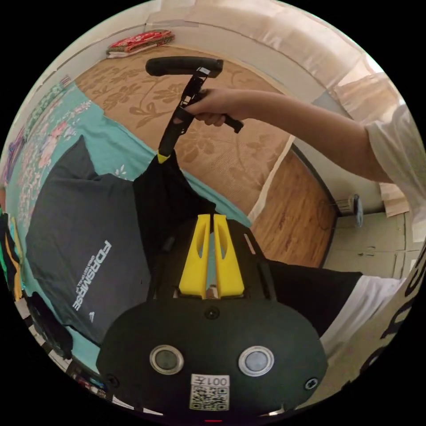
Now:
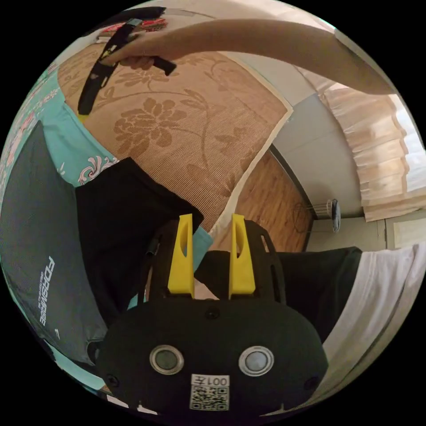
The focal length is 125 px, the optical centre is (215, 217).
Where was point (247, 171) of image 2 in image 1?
[272, 171]
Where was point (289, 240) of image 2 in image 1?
[313, 237]
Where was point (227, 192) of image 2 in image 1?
[260, 187]
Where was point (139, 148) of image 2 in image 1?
[191, 155]
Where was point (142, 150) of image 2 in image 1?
[193, 157]
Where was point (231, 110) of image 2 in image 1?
[255, 119]
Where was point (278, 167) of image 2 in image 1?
[300, 165]
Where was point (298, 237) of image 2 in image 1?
[323, 234]
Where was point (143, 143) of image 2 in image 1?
[193, 151]
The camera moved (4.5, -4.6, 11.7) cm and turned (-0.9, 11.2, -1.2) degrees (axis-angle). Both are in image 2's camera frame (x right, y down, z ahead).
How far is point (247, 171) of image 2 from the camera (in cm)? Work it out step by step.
Match in image 1: (272, 171)
Lens distortion: too large to triangulate
Depth by eye ≈ 38.8 cm
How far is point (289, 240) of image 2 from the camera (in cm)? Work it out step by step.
Match in image 1: (313, 237)
Lens distortion: too large to triangulate
Depth by eye ≈ 160.8 cm
